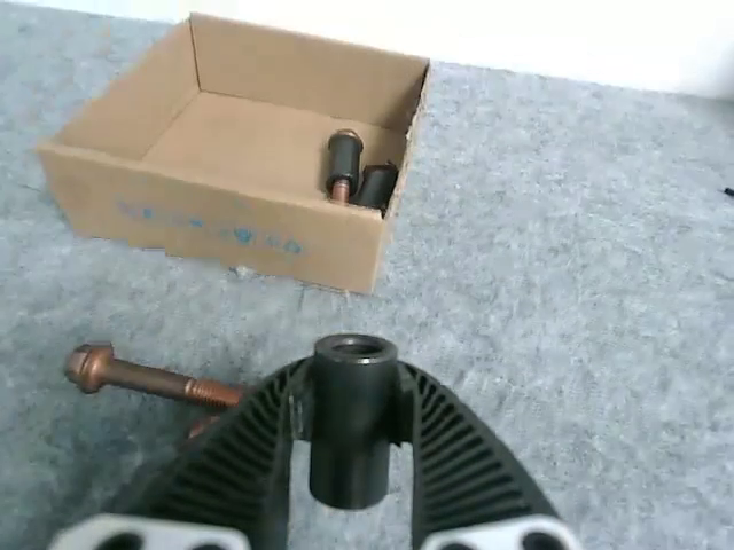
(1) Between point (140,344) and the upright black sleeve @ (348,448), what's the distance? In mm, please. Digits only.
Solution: 143
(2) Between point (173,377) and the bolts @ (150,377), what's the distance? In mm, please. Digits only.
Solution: 8
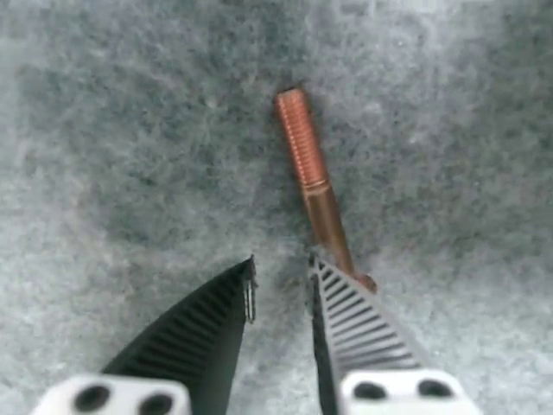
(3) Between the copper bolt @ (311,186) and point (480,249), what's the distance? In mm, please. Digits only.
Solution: 66
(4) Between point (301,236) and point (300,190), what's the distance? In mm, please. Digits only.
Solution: 19
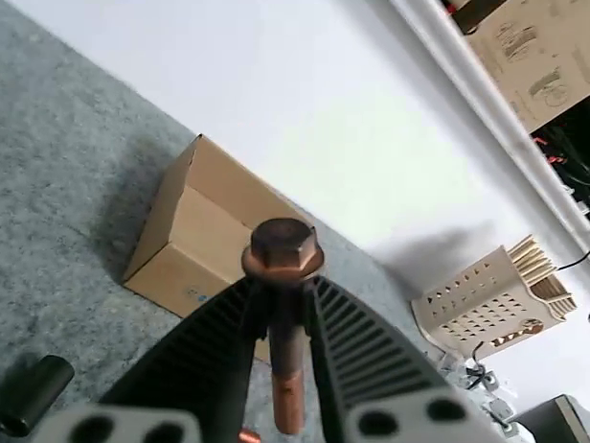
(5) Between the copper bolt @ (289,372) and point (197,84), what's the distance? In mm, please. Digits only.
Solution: 390
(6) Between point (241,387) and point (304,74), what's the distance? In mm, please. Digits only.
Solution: 407
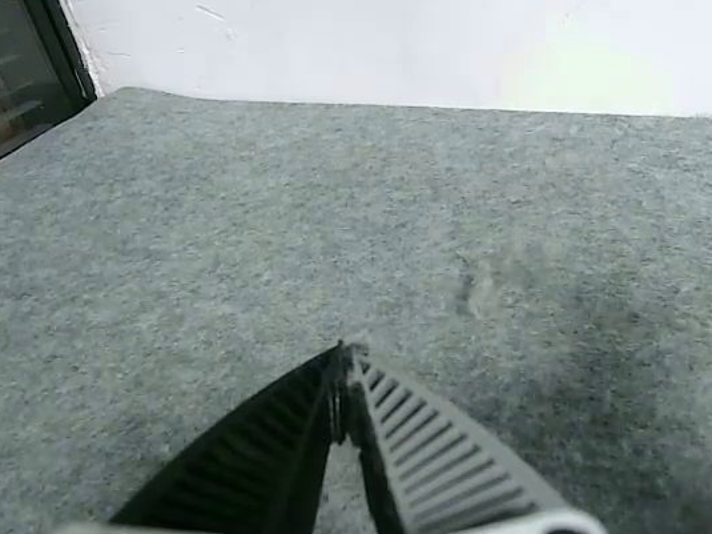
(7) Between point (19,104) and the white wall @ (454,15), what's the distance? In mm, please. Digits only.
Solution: 362
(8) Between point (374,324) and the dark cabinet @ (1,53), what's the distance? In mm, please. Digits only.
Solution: 405
